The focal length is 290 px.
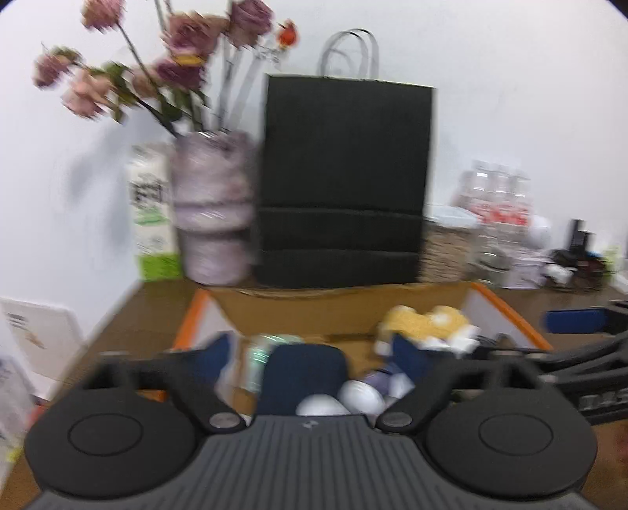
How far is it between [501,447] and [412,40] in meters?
0.61

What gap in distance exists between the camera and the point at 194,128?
0.36 metres

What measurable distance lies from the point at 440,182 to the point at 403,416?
1.825 feet

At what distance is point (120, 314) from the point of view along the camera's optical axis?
36.2 centimetres

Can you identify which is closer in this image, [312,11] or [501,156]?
[312,11]

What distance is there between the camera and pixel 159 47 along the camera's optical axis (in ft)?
1.27

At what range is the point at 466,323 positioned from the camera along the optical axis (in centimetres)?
28.2

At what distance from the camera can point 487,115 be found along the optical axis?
1.536 ft

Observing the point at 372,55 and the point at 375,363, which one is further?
the point at 372,55

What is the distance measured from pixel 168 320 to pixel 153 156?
261 millimetres

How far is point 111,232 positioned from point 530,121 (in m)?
0.97

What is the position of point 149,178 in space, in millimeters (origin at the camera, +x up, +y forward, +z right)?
(134, 402, -259)

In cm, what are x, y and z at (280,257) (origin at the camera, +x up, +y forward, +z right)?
(0.7, 44.6, -4.8)

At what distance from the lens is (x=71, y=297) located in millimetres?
582

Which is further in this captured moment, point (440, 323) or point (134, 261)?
point (134, 261)

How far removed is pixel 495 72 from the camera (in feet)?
1.40

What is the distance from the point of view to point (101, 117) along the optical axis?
1.419 feet

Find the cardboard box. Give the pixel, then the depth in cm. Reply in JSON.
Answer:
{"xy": [506, 309], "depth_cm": 27.1}
